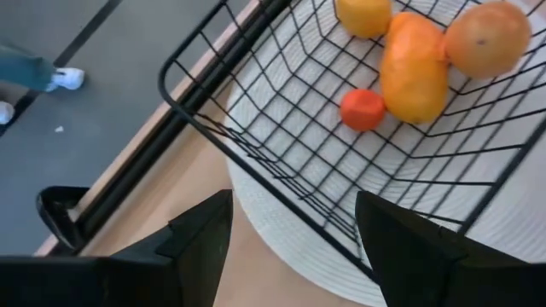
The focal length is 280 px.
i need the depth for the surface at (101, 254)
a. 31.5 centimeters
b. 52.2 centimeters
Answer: a
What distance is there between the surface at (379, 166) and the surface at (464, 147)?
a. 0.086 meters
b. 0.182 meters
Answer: a
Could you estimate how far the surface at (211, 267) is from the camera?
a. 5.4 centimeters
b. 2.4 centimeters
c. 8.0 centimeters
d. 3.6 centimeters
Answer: c
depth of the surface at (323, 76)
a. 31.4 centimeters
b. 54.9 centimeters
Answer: a
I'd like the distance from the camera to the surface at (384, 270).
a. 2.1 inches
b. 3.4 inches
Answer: b
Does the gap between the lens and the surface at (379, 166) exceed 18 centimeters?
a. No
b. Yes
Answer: b
